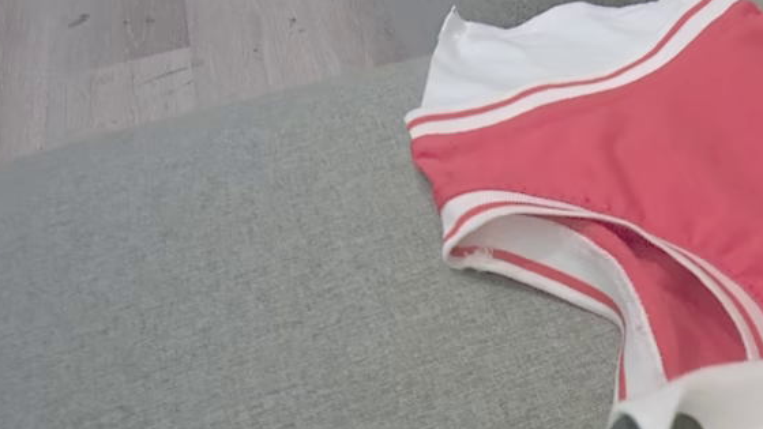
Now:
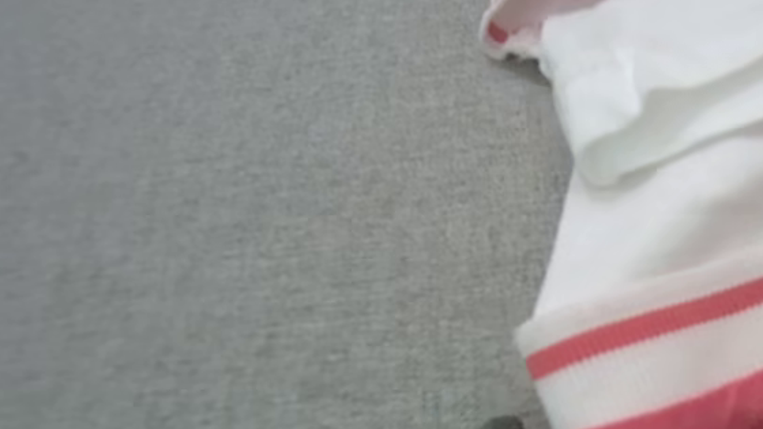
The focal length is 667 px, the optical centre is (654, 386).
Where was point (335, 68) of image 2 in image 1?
[340, 294]
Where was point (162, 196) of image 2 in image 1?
[264, 424]
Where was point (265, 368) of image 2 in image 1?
out of view
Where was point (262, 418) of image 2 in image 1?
out of view
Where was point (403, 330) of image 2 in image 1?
out of view
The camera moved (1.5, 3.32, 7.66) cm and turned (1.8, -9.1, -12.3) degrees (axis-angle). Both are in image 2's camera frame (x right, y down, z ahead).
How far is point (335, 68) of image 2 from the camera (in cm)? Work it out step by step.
Same point in image 1: (340, 294)
Lens distortion: small
Without the rotation = (340, 294) rotated by (-1.8, 9.1, 12.3) degrees = (484, 270)
Shift in y = 270 - 68 = 202 px
Pixels from centre = 270 - 386 = -116 px
Depth = (focal length * move down - pixels from centre * move ahead) / shift = (667 * 3.32 - (-116) * 7.66) / 202 = (2214.44 - (-888.56)) / 202 = 3103 / 202 = 15.4 cm
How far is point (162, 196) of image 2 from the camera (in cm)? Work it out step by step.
Same point in image 1: (264, 424)
Lens distortion: too large to triangulate
Estimated depth ≈ 12.7 cm
